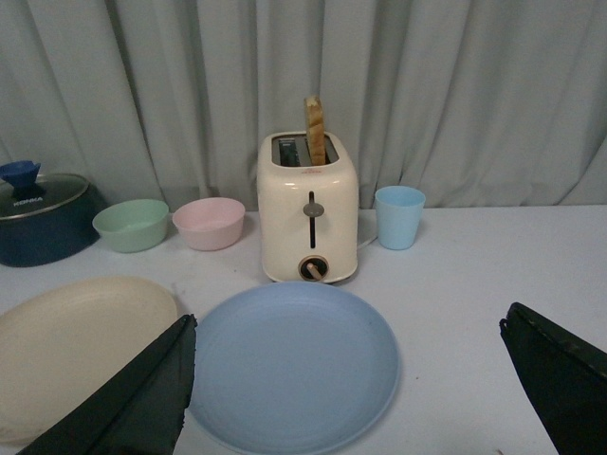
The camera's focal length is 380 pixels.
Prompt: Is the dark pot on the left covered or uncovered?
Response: Covered with a lid

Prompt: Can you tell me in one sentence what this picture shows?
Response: A white table in front of a grey curtain holds a cream toaster with bread sticking out, two plates, two small bowls, a blue cup and a lidded pot, with dark gripper fingers at the edges.

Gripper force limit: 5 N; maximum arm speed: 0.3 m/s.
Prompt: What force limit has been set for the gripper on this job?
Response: The gripper force limit is 5 N.

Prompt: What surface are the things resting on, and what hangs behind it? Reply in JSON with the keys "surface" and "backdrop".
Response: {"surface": "white tabletop", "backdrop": "grey curtain"}

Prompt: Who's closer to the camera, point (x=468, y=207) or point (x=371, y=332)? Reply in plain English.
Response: In this photo, of point (x=468, y=207) and point (x=371, y=332), the one closer to the camera is point (x=371, y=332).

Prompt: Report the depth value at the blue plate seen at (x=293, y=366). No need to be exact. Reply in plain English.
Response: By my estimate, the blue plate seen at (x=293, y=366) is 0.41 m from the camera.

